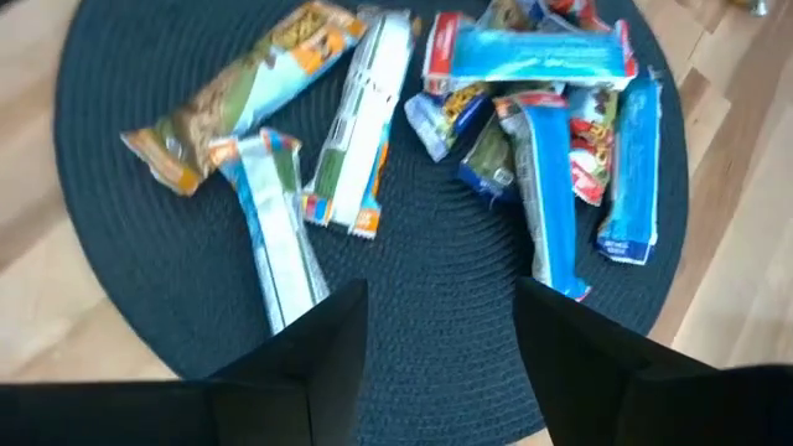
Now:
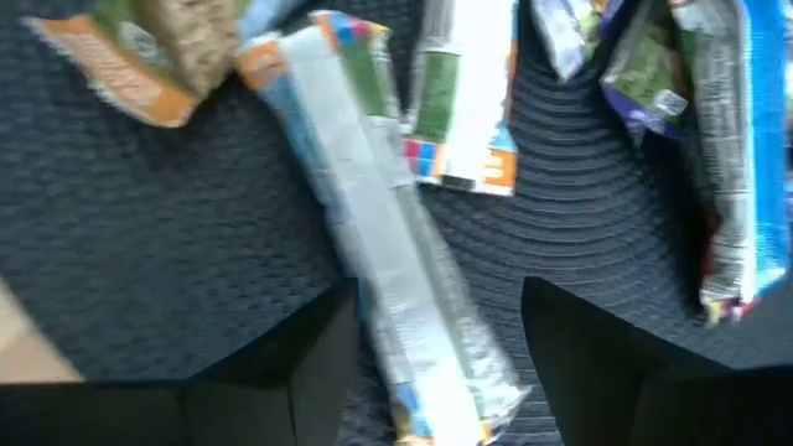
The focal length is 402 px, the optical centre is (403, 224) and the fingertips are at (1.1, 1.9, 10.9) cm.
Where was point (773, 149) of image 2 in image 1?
[563, 208]
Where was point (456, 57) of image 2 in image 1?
[342, 153]
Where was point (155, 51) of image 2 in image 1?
[181, 152]
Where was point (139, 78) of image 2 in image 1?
[172, 167]
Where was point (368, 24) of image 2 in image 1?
[291, 138]
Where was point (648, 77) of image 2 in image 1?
[488, 160]
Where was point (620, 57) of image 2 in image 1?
[474, 147]
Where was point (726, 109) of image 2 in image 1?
[529, 183]
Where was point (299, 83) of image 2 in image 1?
[245, 168]
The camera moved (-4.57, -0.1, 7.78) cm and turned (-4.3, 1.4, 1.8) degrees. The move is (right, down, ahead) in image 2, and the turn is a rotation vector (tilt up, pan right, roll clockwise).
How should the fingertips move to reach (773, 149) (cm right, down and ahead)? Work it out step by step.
Same point in image 1: (563, 208)
Lens distortion: small
Corrected for the turn = (563, 208) rotated by (4.3, -1.4, -1.8) degrees = (552, 173)
Disparity in x = 552 - 773 = -221 px
Pixels from centre = 552 - 403 = 149 px
Depth = (focal length · move right - pixels from centre · move ahead) / disparity = (402 · (-4.57) - 149 · 7.78) / (-221) = (-1837.14 - 1159.22) / (-221) = -2996.36 / (-221) = 13.6 cm
Right of the camera ≈ 12.7 cm
Down from the camera ≈ -2.6 cm
From the fingertips = (right, down, depth) - fingertips = (12.7, -2.6, 13.6) - (1.1, 1.9, 10.9) = (11.6, -4.5, 2.7) cm
Is that point where the fingertips would close? no
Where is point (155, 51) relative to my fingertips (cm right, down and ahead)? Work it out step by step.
Same point in image 1: (181, 152)
Lens distortion: small
Corrected for the turn = (181, 152) rotated by (4.3, -1.4, -1.8) degrees = (162, 127)
Disparity in y = 127 - 51 = 76 px
Pixels from centre = 127 - 224 = -97 px
Depth = (focal length · move down - pixels from centre · move ahead) / disparity = (402 · (-0.1) - (-97) · 7.78) / 76 = (-40.2 - (-754.66)) / 76 = 714.46 / 76 = 9.4 cm
Right of the camera = (x - centre x) · depth / focal length = (155 - 403) · 9.4 / 402 = -5.8 cm
Down from the camera = (y - centre y) · depth / focal length = (51 - 224) · 9.4 / 402 = -4.0 cm
From the fingertips = (right, down, depth) - fingertips = (-5.8, -4.0, 9.4) - (1.1, 1.9, 10.9) = (-6.9, -5.9, -1.5) cm
Is that point where the fingertips would close? no
